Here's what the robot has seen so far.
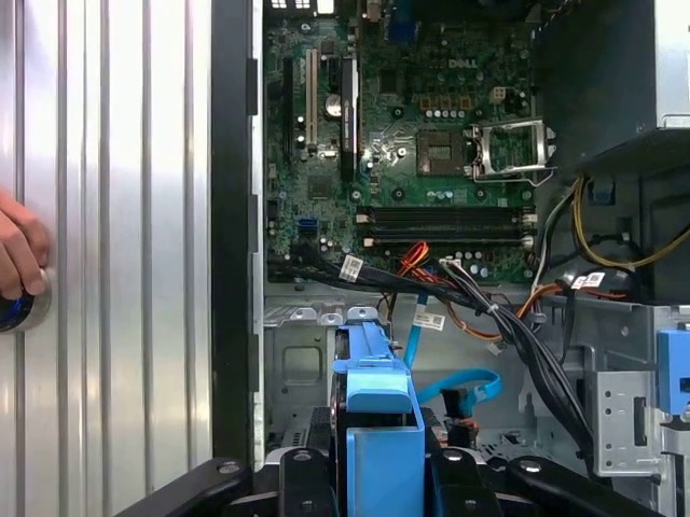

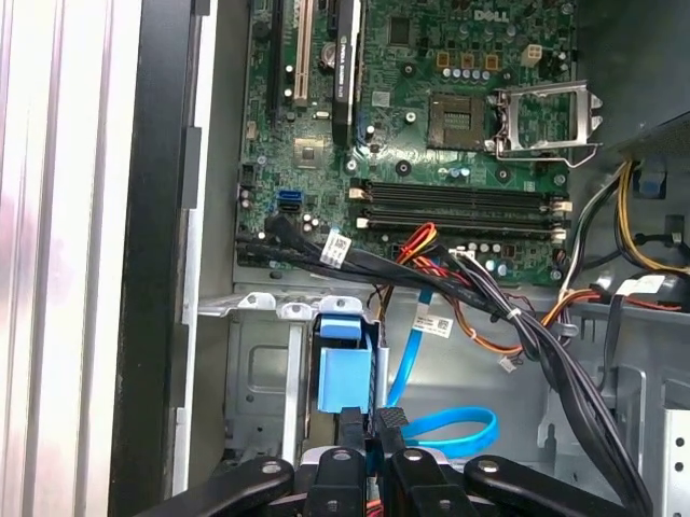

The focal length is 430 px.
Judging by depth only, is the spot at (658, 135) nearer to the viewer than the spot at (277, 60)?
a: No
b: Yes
b: Yes
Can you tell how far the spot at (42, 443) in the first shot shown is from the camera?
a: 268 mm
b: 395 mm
b: 395 mm
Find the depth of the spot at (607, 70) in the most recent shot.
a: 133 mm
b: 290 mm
b: 290 mm
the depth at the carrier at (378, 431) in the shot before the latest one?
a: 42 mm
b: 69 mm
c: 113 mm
c: 113 mm
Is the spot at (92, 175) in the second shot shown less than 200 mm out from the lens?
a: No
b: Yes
a: No
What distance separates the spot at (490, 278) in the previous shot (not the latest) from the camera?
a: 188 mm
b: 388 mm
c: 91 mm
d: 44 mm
b: 388 mm
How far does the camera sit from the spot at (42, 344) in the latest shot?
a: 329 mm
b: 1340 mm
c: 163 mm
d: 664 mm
a: 329 mm
